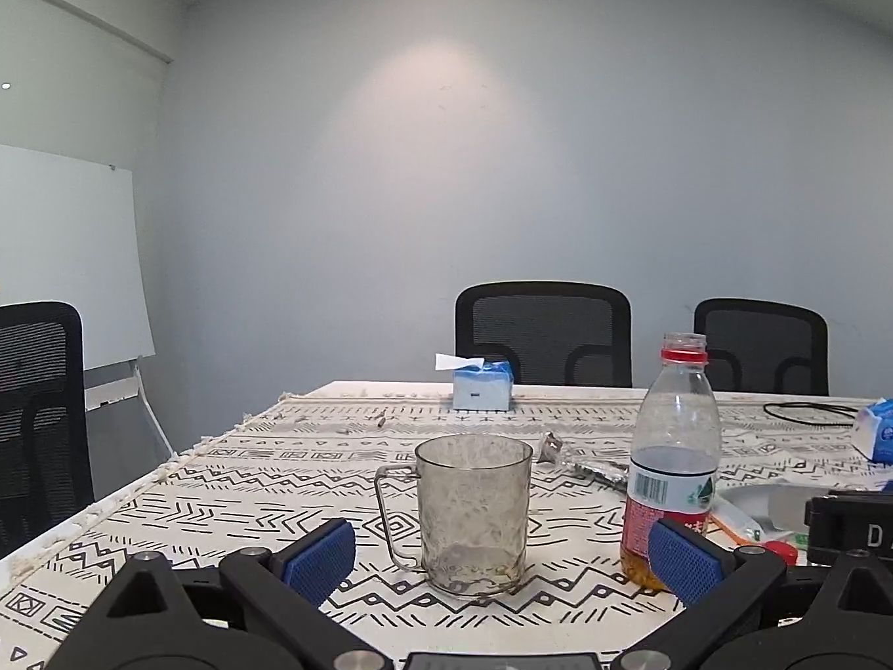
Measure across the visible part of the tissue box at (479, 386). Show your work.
Real size ≈ 10.5 cm
Endpoints: (453, 386), (512, 386)
Size in the image = 512 - 453 = 59 px
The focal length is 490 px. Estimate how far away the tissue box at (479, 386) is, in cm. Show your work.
Distance from the camera = focal length · real size / size in the image = 490 · 10.5 / 59 = 87.2 cm
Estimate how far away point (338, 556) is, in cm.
12.9
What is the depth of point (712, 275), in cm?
180.9
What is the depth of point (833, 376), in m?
1.836
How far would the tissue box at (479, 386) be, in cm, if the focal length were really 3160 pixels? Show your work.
Distance from the camera = focal length · real size / size in the image = 3160 · 10.5 / 59 = 562.4 cm
